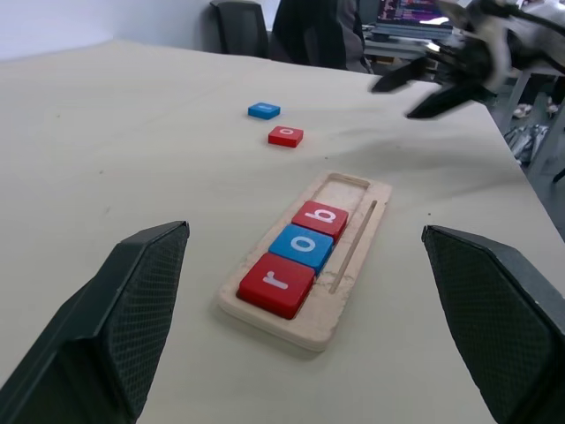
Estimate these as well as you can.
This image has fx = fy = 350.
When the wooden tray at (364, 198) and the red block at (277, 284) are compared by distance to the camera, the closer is the red block.
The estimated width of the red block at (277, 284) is 0.029 m.
